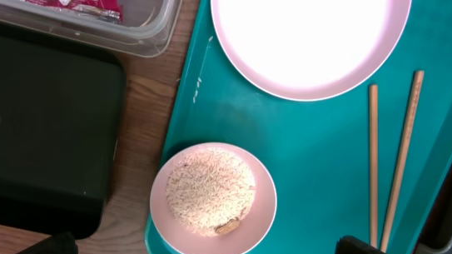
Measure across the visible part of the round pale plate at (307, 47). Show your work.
True span ~ 16.3 cm
Edges: (224, 50), (392, 50)
Apparent span = 392 - 224 = 168 px
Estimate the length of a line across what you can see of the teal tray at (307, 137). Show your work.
True span ~ 30.3 cm
Edges: (175, 104), (449, 165)
Apparent span = sqrt((449 - 175)**2 + (165 - 104)**2) = 281 px
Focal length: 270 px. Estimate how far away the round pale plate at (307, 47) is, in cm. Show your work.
Distance from the camera = focal length * true span / apparent span = 270 * 16.3 / 168 = 26.2 cm
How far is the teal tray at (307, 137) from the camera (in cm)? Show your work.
Distance from the camera = focal length * true span / apparent span = 270 * 30.3 / 281 = 29.1 cm
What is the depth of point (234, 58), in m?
0.26
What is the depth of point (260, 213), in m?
0.28
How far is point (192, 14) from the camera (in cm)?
26.7
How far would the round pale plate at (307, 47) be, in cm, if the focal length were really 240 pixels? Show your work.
Distance from the camera = focal length * true span / apparent span = 240 * 16.3 / 168 = 23.3 cm
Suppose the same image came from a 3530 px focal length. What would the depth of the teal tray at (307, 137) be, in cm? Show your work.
Distance from the camera = focal length * true span / apparent span = 3530 * 30.3 / 281 = 380.6 cm
